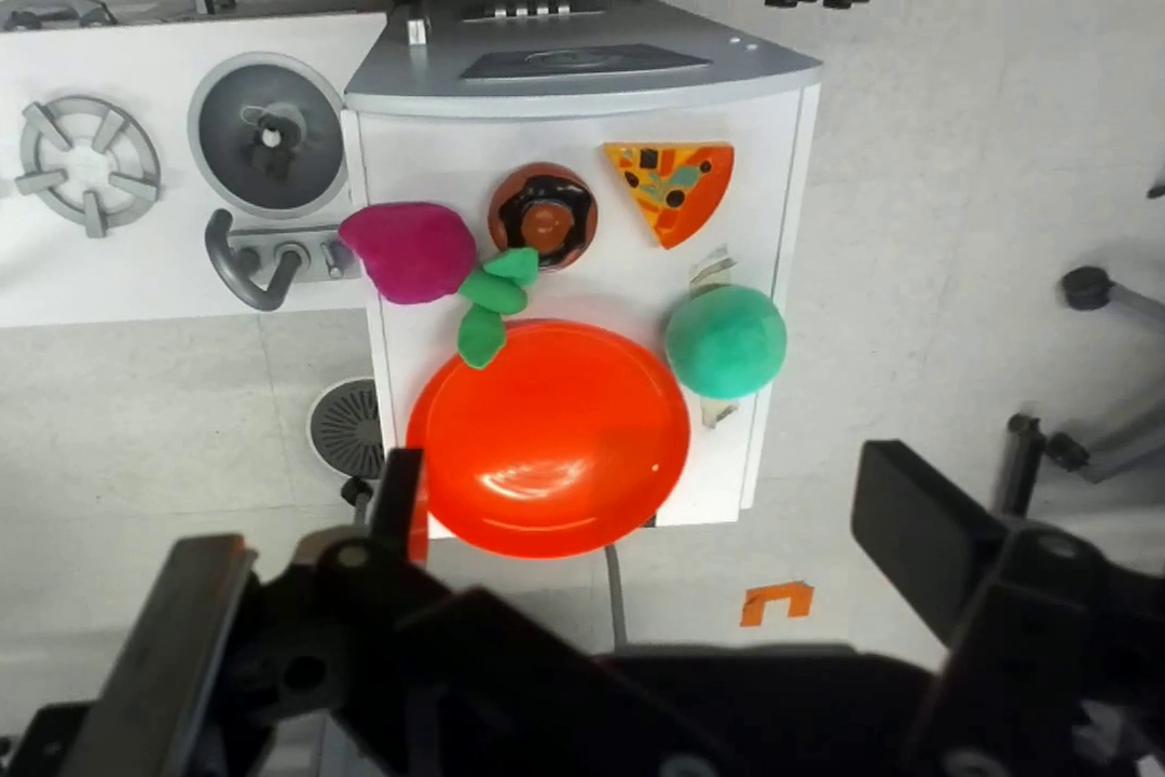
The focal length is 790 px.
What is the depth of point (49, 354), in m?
1.43
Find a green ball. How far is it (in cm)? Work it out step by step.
Pixel: (727, 342)
Edges: (669, 366), (781, 317)
Span in pixels = sqrt((781 - 669)**2 + (366 - 317)**2) = 122 px
Physical span ~ 6.8 cm
Distance = focal length * physical span / span in pixels = 790 * 6.8 / 122 = 44.0 cm
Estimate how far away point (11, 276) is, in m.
0.88
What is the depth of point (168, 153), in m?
0.81
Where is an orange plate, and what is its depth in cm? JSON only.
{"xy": [550, 432], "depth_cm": 53.0}
